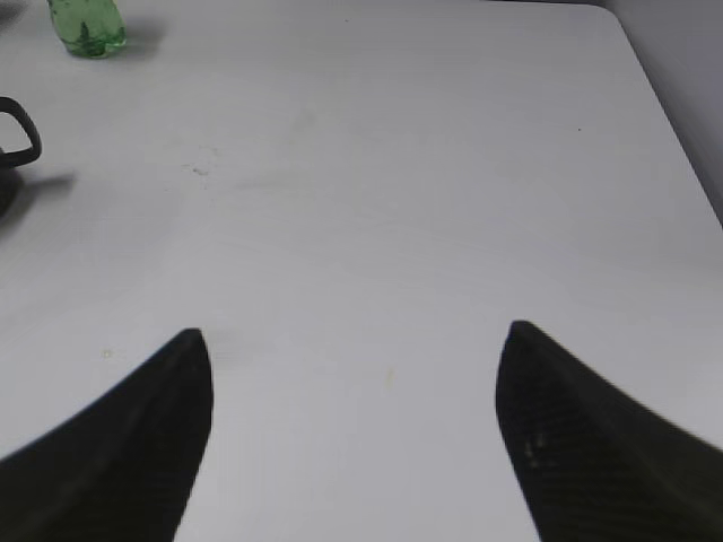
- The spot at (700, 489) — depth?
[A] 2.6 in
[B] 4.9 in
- [A] 2.6 in
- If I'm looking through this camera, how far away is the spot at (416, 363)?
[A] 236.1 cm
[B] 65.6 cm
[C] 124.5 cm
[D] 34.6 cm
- [D] 34.6 cm
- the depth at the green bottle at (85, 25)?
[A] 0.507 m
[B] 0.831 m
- [A] 0.507 m
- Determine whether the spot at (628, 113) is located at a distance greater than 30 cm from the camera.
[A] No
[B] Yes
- [B] Yes
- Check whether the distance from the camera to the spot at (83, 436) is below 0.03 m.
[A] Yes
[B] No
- [B] No
